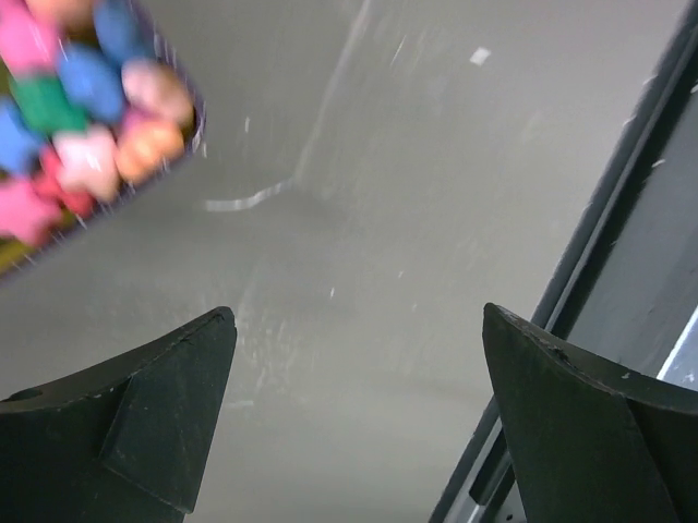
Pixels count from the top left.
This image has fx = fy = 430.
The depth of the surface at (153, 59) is 13.6 cm.
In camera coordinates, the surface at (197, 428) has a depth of 11.6 cm.
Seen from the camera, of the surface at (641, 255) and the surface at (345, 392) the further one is the surface at (641, 255).
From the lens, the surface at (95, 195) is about 14.8 cm away.
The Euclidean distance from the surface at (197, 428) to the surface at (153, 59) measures 11.5 cm.
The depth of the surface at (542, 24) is 21.5 cm.
